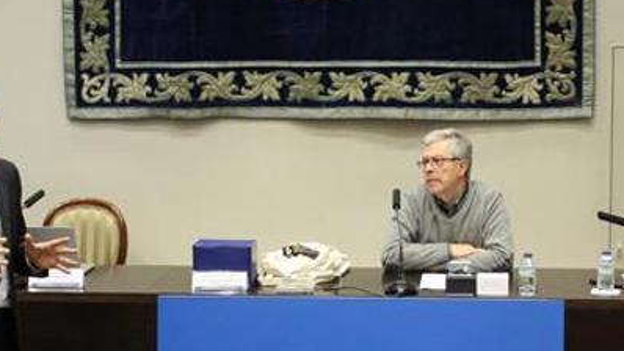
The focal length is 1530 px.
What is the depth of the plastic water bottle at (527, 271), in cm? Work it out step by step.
Endpoints: (525, 252), (527, 297)
Actual size ≈ 15.4 cm
Size in pixels = √((527 − 525)² + (297 − 252)²) = 45 px
Depth = focal length × actual size / size in pixels = 1530 × 15.4 / 45 = 523.6 cm
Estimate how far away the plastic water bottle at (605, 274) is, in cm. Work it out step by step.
Endpoints: (605, 248), (606, 294)
Actual size ≈ 15.6 cm
Size in pixels = √((606 − 605)² + (294 − 248)²) = 46 px
Depth = focal length × actual size / size in pixels = 1530 × 15.6 / 46 = 518.9 cm
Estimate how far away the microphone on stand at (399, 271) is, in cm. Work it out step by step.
Endpoints: (401, 188), (395, 295)
Actual size ≈ 36.9 cm
Size in pixels = √((401 − 395)² + (295 − 188)²) = 107 px
Depth = focal length × actual size / size in pixels = 1530 × 36.9 / 107 = 527.6 cm
